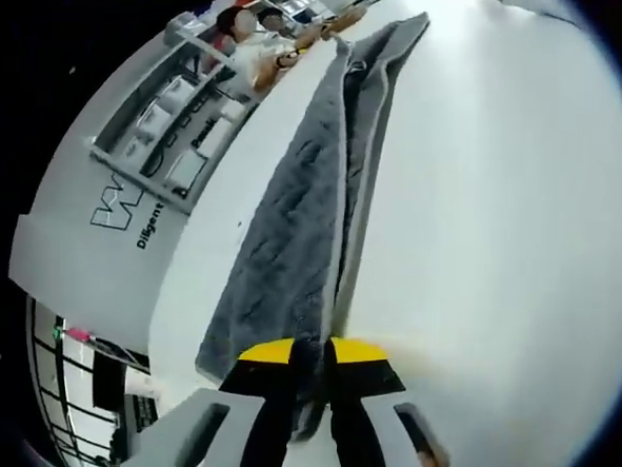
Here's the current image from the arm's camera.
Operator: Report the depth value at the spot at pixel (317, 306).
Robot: 134 mm
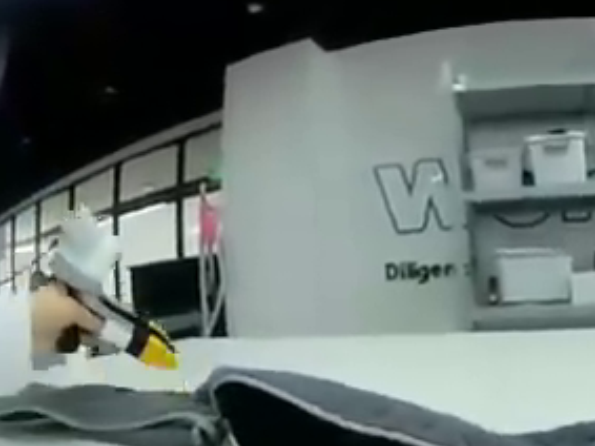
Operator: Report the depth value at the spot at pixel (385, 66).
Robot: 2942 mm
